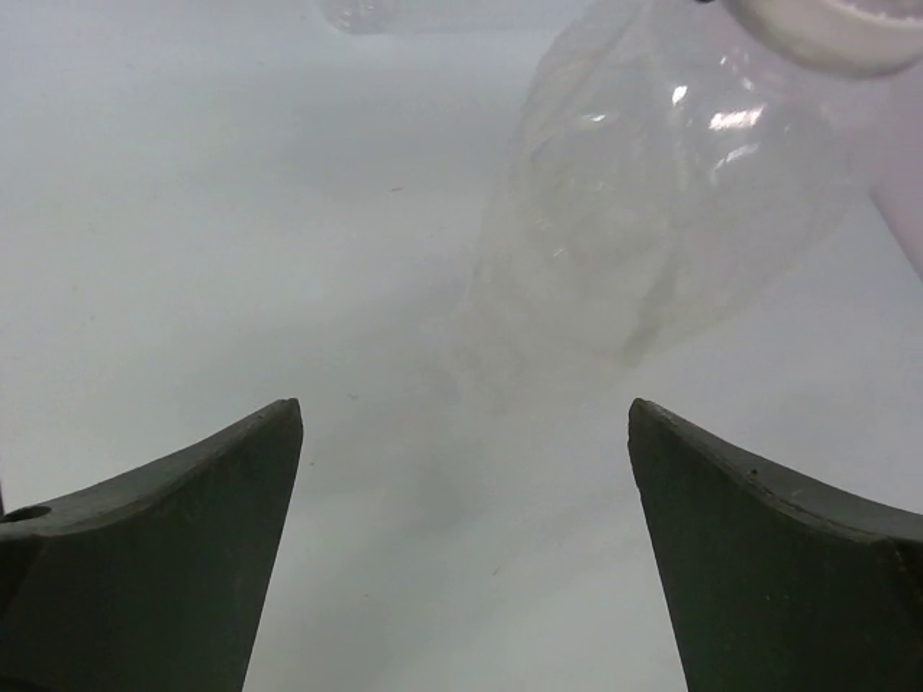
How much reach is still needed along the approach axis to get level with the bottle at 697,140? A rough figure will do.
Approx. 37 centimeters
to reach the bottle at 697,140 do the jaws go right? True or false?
True
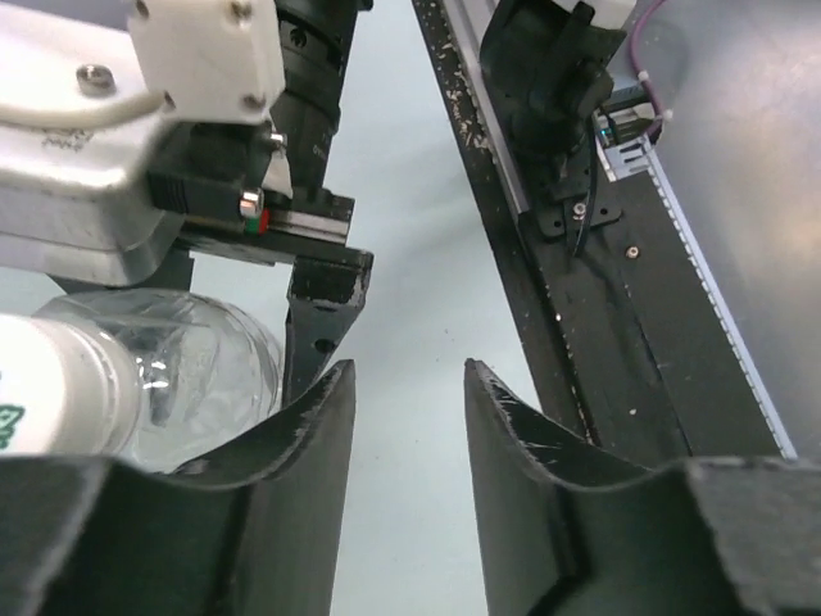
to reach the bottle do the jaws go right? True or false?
False
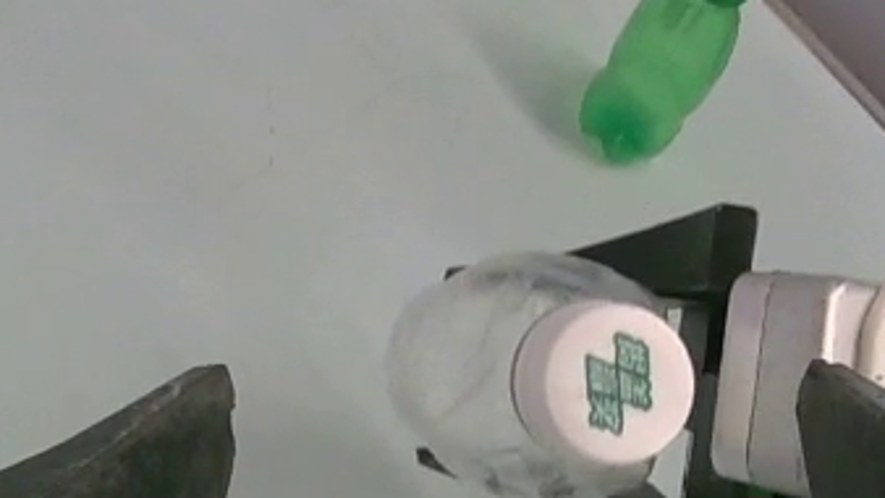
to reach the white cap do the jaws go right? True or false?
True
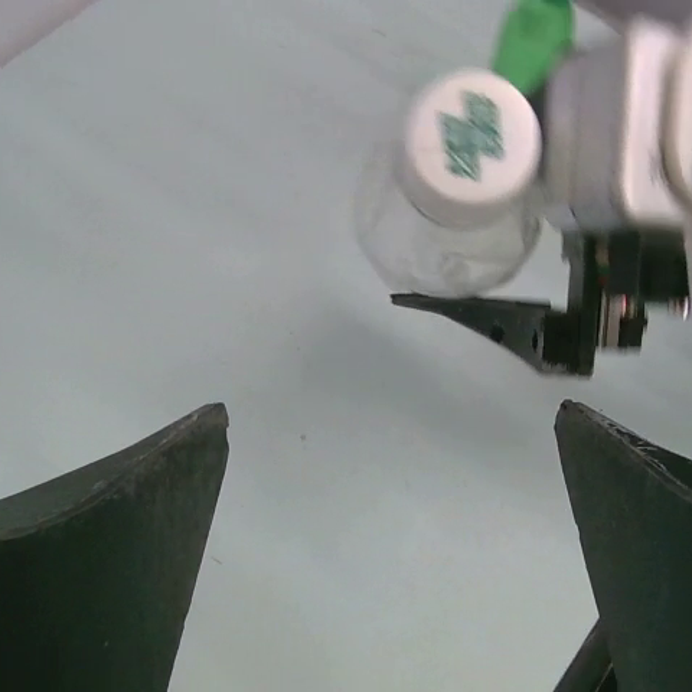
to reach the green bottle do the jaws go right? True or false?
True
